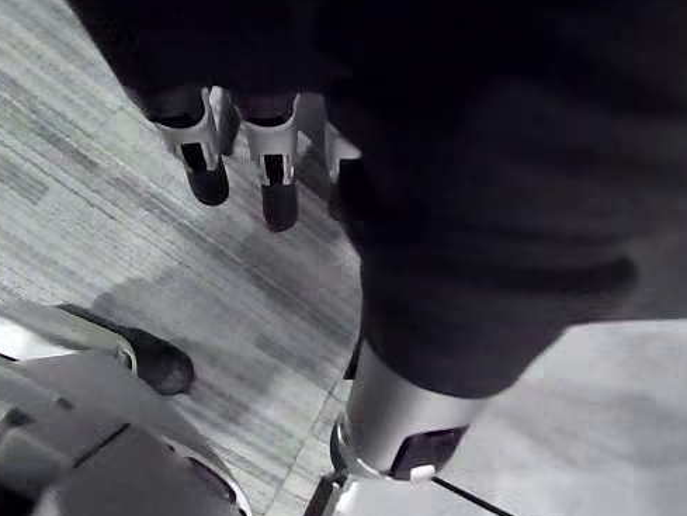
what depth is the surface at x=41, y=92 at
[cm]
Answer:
I'd estimate 52.4 cm.
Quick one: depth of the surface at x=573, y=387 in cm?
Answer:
I'd estimate 40.4 cm.
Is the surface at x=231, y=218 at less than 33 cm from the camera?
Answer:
No.
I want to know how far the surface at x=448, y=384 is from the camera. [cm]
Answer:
Roughly 8.1 cm.
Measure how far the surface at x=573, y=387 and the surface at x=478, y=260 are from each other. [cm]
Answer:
Around 41.3 cm.
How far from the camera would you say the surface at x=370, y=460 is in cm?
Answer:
Around 10.7 cm.
